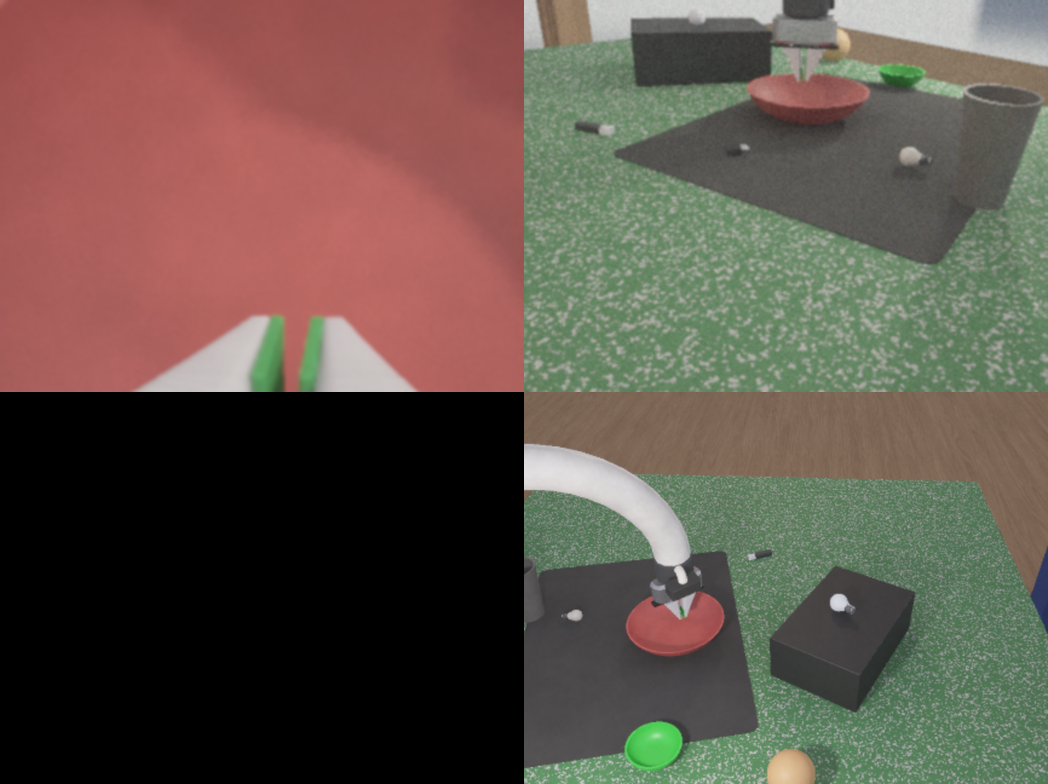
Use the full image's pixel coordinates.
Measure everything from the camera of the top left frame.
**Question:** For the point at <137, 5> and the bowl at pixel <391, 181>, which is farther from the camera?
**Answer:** bowl at pixel <391, 181>

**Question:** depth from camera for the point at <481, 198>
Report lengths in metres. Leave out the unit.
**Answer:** 0.133

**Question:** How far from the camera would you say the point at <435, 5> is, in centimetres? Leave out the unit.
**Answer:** 11.3

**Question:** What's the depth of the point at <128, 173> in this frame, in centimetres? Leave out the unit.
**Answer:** 13.8

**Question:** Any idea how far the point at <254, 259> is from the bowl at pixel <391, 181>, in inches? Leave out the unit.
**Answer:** 1.4

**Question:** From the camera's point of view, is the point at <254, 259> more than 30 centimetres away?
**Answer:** no

